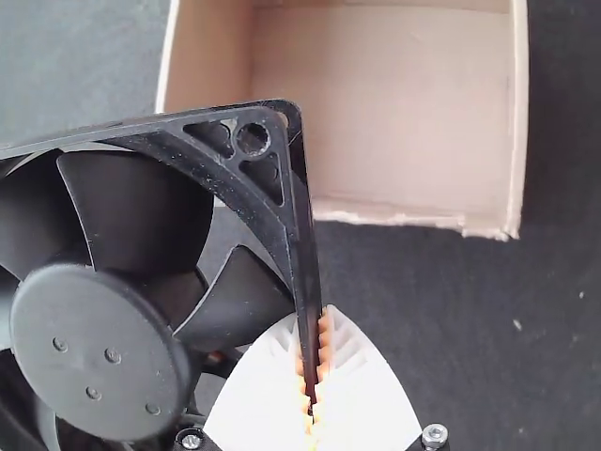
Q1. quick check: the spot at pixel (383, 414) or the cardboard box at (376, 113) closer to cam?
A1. The spot at pixel (383, 414)

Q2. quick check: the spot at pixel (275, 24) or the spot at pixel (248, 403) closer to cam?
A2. The spot at pixel (248, 403)

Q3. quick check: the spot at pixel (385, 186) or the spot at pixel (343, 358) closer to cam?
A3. The spot at pixel (343, 358)

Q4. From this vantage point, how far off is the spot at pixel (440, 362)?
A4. 0.29 m

